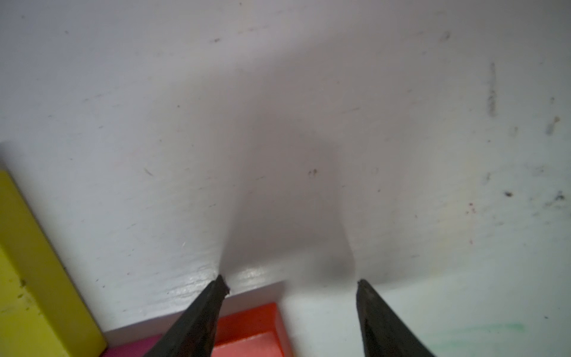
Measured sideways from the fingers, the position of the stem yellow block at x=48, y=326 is ninety-eight millimetres left.
